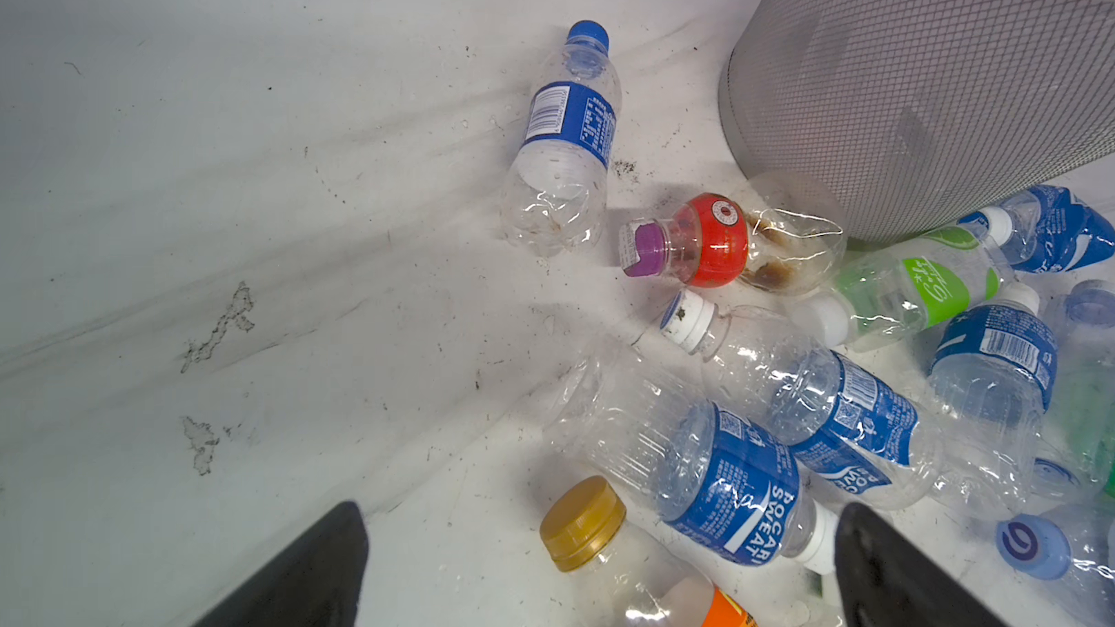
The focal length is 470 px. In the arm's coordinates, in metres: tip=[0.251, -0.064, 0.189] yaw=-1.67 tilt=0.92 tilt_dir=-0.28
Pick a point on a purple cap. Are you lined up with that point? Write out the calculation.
Purple cap: pixel (642, 233)
Spot straight below the gripper: (522, 511)
Gap right in the picture ≈ 0.056 m
Gap up in the picture ≈ 0.139 m
Picture right, in the arm's axes = (cos(yaw), sin(yaw)) = (cos(-1.67), sin(-1.67)) = (-0.099, -0.995)
Picture up, in the arm's axes = (-sin(yaw), cos(yaw)) = (0.995, -0.099)
Move = gap right × picture right + gap up × picture up = 0.056 × (-0.099, -0.995) + 0.139 × (0.995, -0.099) = (0.133, -0.069) m
Goal = tip + move = (0.251, -0.064) + (0.133, -0.069) = (0.384, -0.133) m
Length of the move = √(0.133² + (-0.069)²) = 0.150 m
Lined up (within 0.02 m)? 0.150 ≥ 0.02, so no
